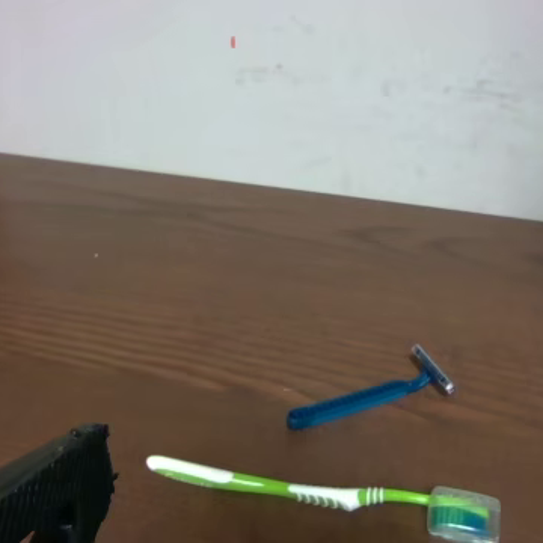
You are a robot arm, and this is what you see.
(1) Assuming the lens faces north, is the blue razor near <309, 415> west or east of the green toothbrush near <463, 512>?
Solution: west
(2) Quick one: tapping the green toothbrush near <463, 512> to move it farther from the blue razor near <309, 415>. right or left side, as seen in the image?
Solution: left
